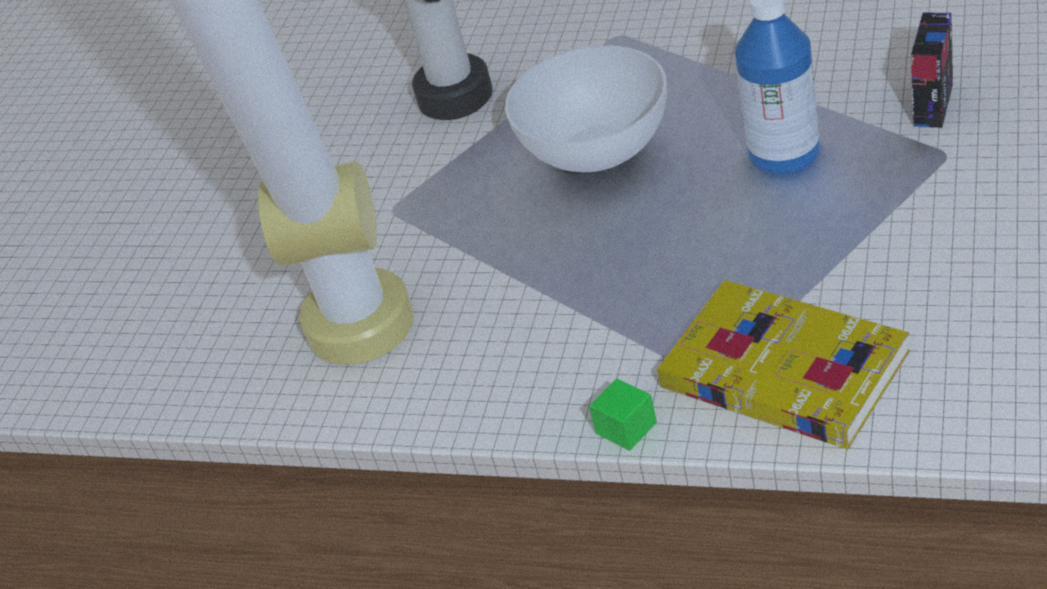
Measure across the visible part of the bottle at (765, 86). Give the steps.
Physical size ~ 6.7 cm
Edge pixels: (740, 89), (813, 81)
Size in pixels = sqrt((813 - 740)**2 + (89 - 81)**2) = 73 px
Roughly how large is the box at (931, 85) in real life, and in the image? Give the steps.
Physical size ~ 10.9 cm
Edge pixels: (931, 12), (931, 127)
Size in pixels = 127 - 12 = 115 px
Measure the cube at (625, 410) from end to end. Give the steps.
Physical size ~ 5.3 cm
Edge pixels: (601, 436), (644, 391)
Size in pixels = sqrt((644 - 601)**2 + (436 - 391)**2) = 62 px
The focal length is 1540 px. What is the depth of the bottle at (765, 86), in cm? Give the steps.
Depth = focal length * physical size / size in pixels = 1540 * 6.7 / 73 = 141.3 cm
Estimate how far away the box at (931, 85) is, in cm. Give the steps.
Depth = focal length * physical size / size in pixels = 1540 * 10.9 / 115 = 146.0 cm
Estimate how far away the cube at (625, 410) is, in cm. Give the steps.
Depth = focal length * physical size / size in pixels = 1540 * 5.3 / 62 = 131.6 cm
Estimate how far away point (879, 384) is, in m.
1.247
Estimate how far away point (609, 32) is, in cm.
172.4
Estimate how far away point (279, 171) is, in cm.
125.5
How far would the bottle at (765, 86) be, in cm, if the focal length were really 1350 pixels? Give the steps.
Depth = focal length * physical size / size in pixels = 1350 * 6.7 / 73 = 123.9 cm
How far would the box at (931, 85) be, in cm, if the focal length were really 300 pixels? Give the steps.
Depth = focal length * physical size / size in pixels = 300 * 10.9 / 115 = 28.4 cm
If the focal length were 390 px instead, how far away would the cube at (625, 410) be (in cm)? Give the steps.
Depth = focal length * physical size / size in pixels = 390 * 5.3 / 62 = 33.3 cm
